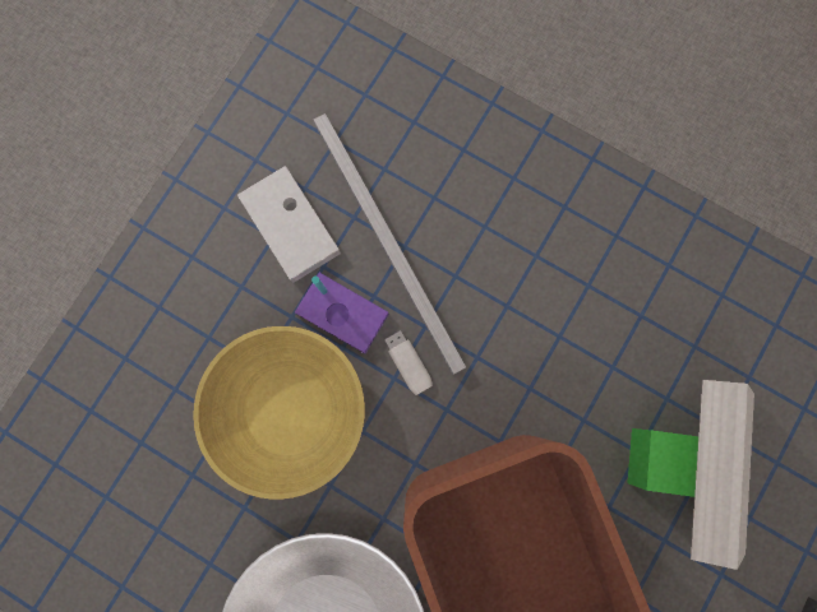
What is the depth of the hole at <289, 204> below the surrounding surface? approximately 0.012 meters
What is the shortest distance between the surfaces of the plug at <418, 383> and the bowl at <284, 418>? approximately 0.037 meters
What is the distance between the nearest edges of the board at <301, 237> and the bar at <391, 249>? approximately 0.031 meters
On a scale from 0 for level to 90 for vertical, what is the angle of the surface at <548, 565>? approximately 0 degrees
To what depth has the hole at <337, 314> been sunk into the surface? approximately 0.005 meters
